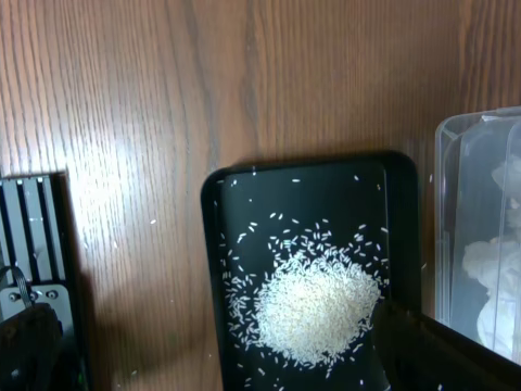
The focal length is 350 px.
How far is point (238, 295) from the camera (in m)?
0.360
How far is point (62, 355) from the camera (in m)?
0.349
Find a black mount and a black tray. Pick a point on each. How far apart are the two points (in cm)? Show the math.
Black mount: pixel (36, 250), depth ~ 34.4 cm
Black tray: pixel (231, 217), depth ~ 34.9 cm
Gap across the image ~ 19.4 cm
Depth gap = 34.9 - 34.4 = 0.5 cm
Total distance = sqrt(gap across the image**2 + depth gap**2) = sqrt(19.4**2 + 0.5**2) = 19.4 cm
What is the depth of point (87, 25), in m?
0.331
